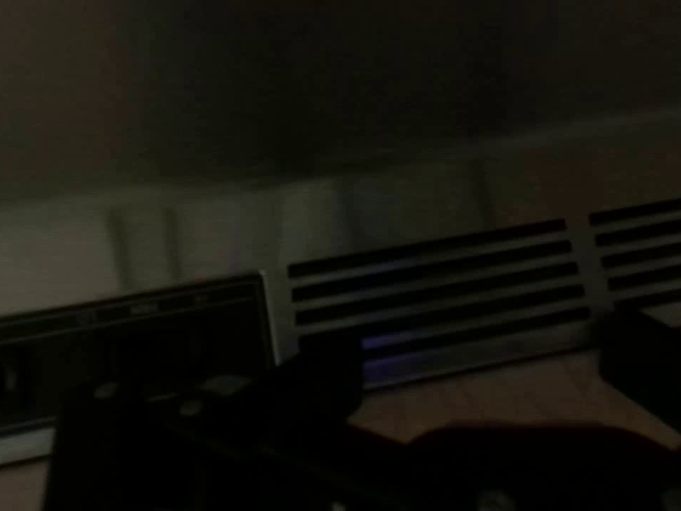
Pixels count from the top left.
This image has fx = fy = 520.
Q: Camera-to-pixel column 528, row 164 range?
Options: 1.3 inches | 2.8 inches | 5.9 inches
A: 5.9 inches
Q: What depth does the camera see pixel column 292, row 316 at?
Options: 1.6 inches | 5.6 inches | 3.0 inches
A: 5.6 inches
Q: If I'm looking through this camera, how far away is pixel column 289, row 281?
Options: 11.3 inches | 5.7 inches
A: 5.7 inches
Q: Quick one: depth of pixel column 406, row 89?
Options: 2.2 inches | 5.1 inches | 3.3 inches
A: 5.1 inches
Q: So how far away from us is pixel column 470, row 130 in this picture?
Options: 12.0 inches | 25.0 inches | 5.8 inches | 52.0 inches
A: 5.8 inches
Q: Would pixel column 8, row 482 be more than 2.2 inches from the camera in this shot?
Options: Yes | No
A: Yes
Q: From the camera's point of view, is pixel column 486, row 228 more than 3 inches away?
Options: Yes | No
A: Yes
